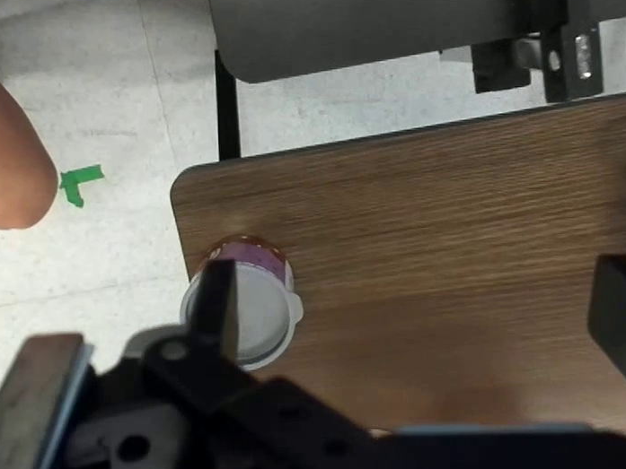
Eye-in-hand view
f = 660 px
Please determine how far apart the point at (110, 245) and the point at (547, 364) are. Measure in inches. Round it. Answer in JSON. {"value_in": 34}
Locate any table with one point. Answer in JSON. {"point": [432, 236]}
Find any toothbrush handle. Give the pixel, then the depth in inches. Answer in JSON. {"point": null, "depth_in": null}
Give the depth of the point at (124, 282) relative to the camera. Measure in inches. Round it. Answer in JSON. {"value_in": 46}
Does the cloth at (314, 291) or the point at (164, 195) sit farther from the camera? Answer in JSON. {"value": null}
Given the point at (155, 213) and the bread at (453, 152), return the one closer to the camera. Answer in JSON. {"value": null}
